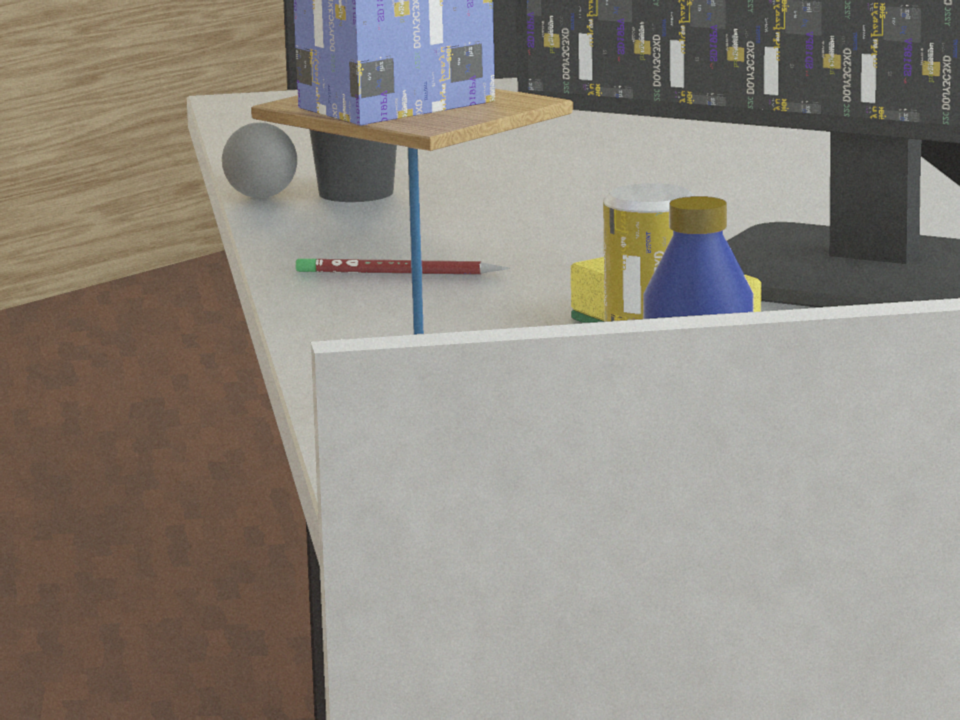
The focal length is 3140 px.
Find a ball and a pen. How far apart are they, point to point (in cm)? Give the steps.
Ball: pixel (259, 160), depth ~ 232.2 cm
Pen: pixel (394, 266), depth ~ 213.3 cm
Gap in the image plane ~ 13.4 cm
Depth gap = 232.2 - 213.3 = 18.9 cm
Distance = sqrt(gap in the image plane**2 + depth gap**2) = sqrt(13.4**2 + 18.9**2) = 23.2 cm
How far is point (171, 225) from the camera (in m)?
5.349
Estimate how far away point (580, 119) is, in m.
2.592
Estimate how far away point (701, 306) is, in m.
1.619
